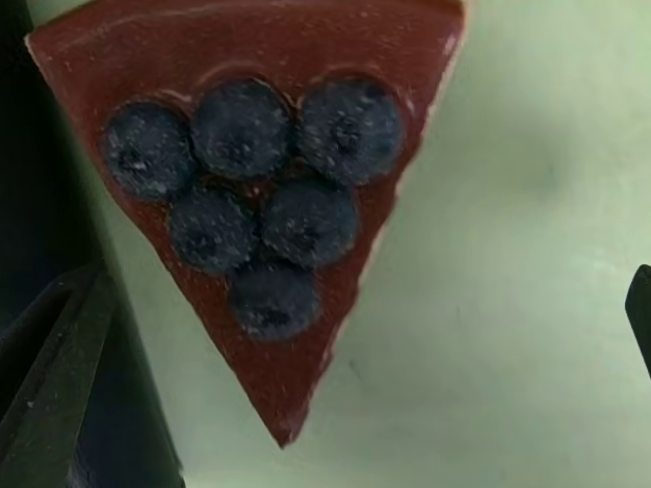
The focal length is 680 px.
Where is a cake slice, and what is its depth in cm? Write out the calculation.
Position in the image: (245, 72)
Edges: (152, 243), (463, 34)
Span in pixels = sqrt((463 - 152)**2 + (243 - 34)**2) = 375 px
Physical span ~ 6.0 cm
Depth = focal length * physical span / span in pixels = 680 * 6.0 / 375 = 10.9 cm
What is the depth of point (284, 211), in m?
0.108
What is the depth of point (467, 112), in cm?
14.5
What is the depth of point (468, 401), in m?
0.179
